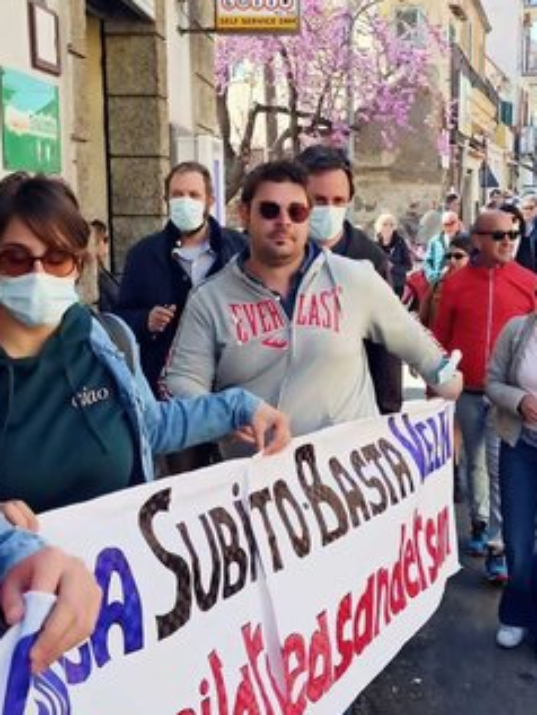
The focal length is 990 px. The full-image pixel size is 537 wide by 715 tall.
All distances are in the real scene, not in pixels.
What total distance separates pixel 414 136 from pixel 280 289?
25885mm

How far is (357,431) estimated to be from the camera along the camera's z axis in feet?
10.3

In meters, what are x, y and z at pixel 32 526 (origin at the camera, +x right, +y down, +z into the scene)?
(-0.43, 0.31, 1.82)

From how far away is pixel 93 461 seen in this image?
231 centimetres

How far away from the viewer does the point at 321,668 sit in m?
2.82

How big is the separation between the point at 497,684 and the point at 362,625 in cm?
139

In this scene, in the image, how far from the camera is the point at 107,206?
25.7ft

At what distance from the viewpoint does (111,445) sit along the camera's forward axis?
7.71 ft

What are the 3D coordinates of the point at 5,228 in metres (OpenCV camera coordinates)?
(-0.62, -0.31, 2.40)

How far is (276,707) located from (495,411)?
2.35 meters

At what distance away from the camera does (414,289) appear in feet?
26.4

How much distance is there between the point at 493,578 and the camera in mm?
5206

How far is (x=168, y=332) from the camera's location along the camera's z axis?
4.54 m

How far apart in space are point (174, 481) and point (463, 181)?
36.1 metres

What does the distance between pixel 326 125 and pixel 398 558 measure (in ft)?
47.2

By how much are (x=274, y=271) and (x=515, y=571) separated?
2.07 meters

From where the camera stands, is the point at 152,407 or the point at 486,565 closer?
the point at 152,407

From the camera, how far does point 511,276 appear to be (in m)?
5.48

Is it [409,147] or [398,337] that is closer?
[398,337]

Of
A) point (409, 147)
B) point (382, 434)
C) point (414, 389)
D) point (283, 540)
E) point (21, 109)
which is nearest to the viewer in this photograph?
point (283, 540)

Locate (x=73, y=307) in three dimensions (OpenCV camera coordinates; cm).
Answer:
(-48, -12, 247)

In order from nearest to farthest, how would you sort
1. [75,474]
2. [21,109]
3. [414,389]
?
1. [75,474]
2. [21,109]
3. [414,389]

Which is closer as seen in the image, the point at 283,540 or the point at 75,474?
the point at 75,474
